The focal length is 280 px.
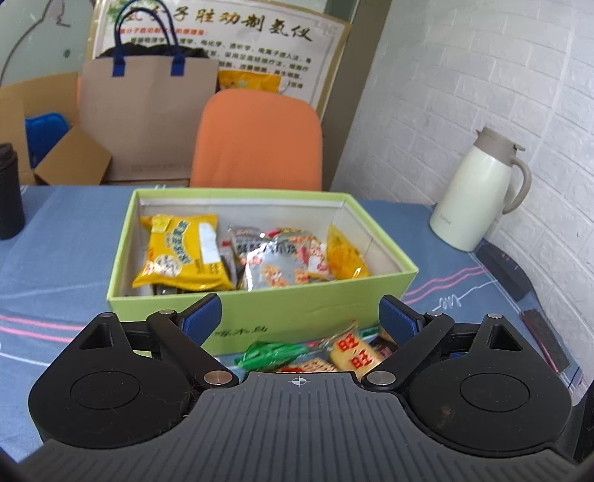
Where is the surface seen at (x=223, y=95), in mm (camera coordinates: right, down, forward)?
(-206, -363, 638)

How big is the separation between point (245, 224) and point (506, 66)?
712 mm

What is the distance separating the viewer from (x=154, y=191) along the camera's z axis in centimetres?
27.4

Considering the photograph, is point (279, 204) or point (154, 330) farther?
point (279, 204)

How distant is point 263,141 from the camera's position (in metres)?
0.715

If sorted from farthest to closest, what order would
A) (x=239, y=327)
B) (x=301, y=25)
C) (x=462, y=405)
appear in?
(x=301, y=25)
(x=239, y=327)
(x=462, y=405)

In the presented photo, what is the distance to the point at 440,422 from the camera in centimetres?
4.3

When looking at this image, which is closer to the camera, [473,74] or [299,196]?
[299,196]

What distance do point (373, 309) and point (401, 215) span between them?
1.175ft

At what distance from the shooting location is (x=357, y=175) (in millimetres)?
1092

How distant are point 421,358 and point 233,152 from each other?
0.708 meters

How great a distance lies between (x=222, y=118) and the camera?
65.4 centimetres

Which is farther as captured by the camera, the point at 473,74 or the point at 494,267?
the point at 473,74

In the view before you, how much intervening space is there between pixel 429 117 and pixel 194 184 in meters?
0.706

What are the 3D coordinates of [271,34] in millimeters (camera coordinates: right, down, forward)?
(-111, -722, 803)

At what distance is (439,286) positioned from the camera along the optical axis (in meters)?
0.407

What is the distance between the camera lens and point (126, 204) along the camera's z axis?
1.231 feet

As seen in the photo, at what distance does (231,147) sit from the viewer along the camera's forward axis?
688 mm

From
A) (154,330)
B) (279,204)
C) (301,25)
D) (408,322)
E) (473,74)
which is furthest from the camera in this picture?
(301,25)

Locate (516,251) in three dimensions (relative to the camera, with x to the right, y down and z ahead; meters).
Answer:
(0.482, 0.039, 0.485)

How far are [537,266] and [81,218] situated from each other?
2.793 ft

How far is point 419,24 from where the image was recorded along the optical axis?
68.7cm

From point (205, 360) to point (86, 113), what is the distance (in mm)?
851
